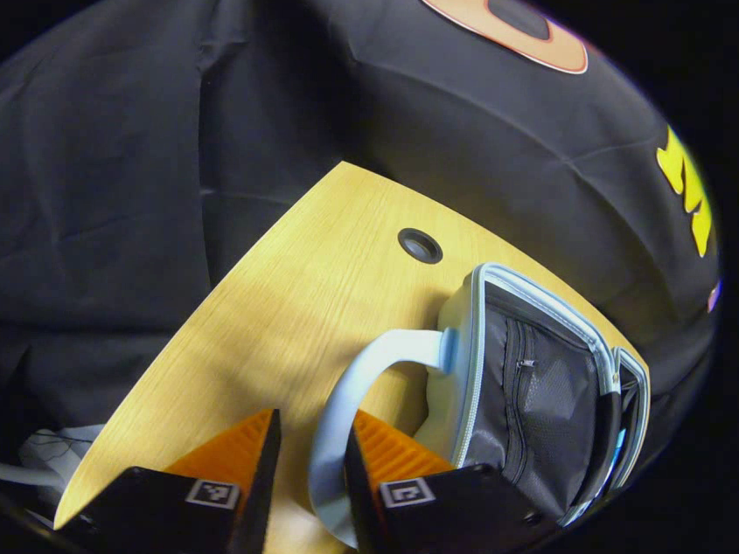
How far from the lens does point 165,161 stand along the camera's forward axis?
0.924 feet

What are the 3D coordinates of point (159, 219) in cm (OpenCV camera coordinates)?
(-31.9, -11.0, 33.8)

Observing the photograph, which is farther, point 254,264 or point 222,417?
point 254,264

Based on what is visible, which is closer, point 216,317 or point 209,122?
point 216,317

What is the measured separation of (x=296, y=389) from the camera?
0.547ft

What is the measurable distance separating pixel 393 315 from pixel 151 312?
1.589ft

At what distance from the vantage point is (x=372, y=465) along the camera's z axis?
0.083m

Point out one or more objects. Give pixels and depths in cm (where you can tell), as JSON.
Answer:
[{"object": "pale blue curved plastic handle", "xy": [338, 412], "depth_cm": 11.0}, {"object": "light wooden worktop", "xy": [282, 298], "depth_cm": 20.6}, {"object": "small light blue hard-shell suitcase", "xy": [527, 386]}]

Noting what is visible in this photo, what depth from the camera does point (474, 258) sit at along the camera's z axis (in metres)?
0.344

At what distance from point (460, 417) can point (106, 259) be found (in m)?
0.517

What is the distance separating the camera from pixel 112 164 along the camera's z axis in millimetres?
219

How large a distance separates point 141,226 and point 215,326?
314 millimetres

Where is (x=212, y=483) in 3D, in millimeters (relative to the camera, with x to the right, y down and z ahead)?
(-43, 71, 52)

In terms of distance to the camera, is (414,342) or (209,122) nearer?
(414,342)

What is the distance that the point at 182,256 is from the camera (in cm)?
41.1

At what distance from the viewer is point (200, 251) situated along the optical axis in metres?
0.430

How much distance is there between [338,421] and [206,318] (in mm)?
127

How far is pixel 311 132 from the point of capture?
346 millimetres
